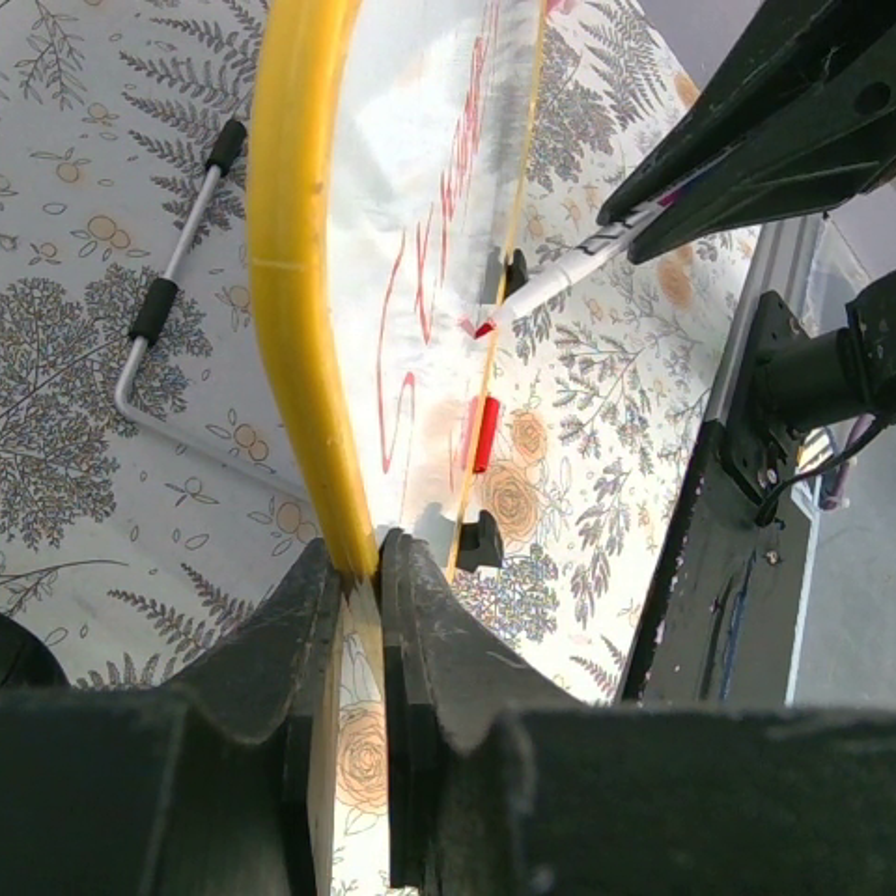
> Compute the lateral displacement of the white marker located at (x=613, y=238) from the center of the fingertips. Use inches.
right: 3.0 in
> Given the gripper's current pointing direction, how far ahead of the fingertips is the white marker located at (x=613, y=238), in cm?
13.9 cm
